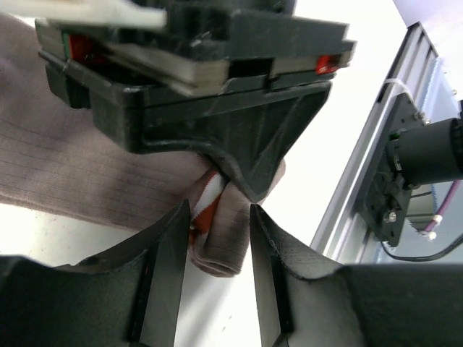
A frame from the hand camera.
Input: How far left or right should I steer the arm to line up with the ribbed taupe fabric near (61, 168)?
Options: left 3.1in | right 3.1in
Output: left 3.1in
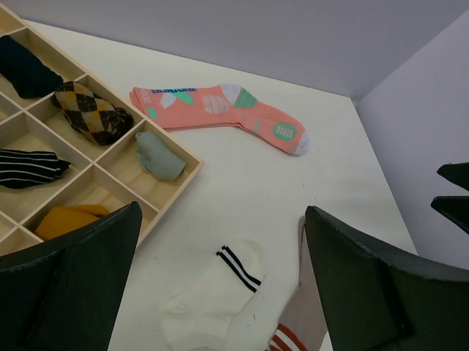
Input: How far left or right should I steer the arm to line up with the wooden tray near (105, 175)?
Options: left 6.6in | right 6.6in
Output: left 6.6in
